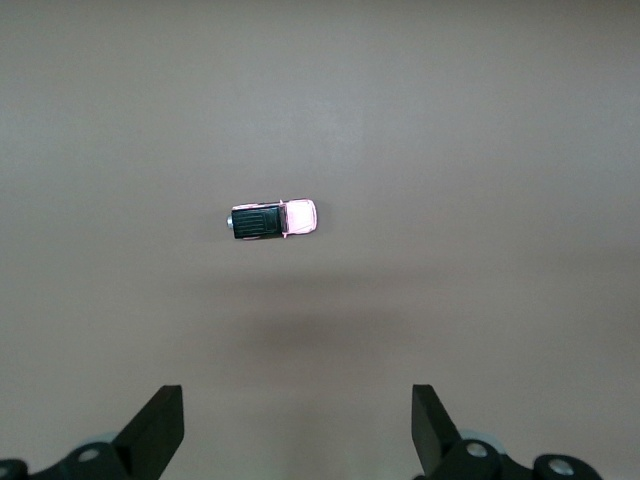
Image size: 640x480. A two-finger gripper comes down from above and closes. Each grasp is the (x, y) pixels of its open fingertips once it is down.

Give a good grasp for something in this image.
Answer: [[270, 197], [276, 242]]

